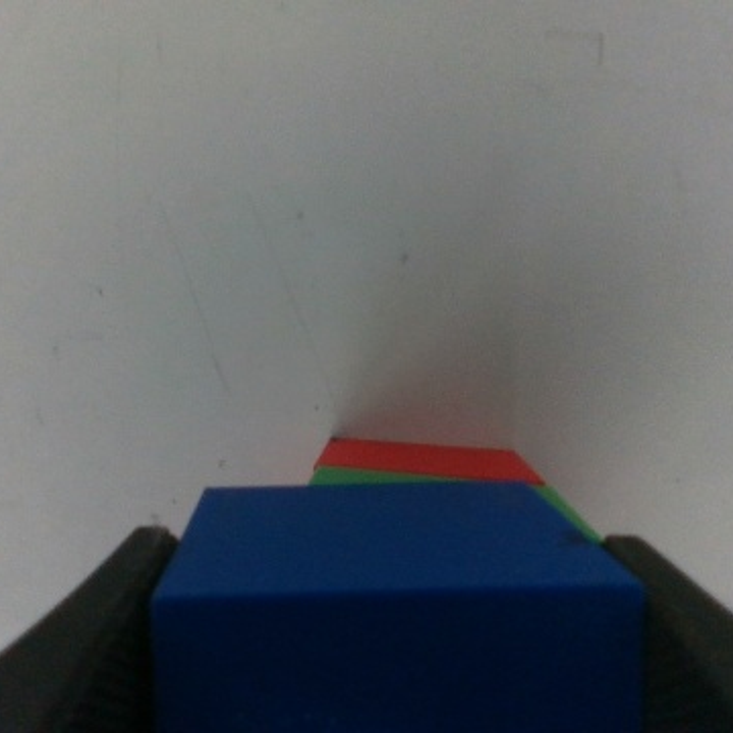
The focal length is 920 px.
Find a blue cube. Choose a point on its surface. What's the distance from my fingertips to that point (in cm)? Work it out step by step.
Where the fingertips would meet: at (373, 619), depth: about 11.9 cm
Blue cube: at (408, 607), depth: about 10.4 cm
Forward = object depth - fingertip depth = 10.4 - 11.9 = -1.5 cm
Right of the fingertips: about 0.3 cm
Down from the fingertips: about -0.5 cm
Straight-line distance = sqrt(forward^2 + right^2 + down^2) = sqrt((-1.5)^2 + 0.3^2 + (-0.5)^2) = 1.6 cm
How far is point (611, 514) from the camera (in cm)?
24.3
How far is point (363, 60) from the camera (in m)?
0.245
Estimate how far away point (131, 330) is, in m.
0.245
